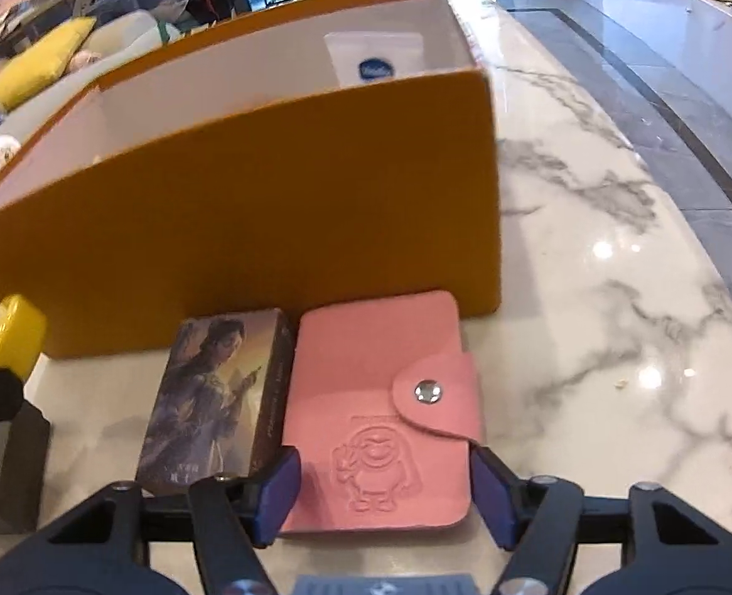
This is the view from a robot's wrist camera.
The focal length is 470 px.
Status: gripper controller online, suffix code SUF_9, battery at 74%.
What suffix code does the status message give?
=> The suffix code is SUF_9.
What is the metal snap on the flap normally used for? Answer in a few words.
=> Keeping the flap closed
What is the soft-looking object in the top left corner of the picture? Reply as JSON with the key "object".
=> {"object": "yellow cushion"}
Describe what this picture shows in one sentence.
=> A robot gripper is positioned at a pink snap-closure wallet that lies beside a small illustrated box on a marble-patterned surface, in front of a larger open brown box.
Give an estimate of the distance between the spot at (565, 203) and the pink wallet at (382, 417). I need it in cm. No need to be exact.
=> about 17 cm
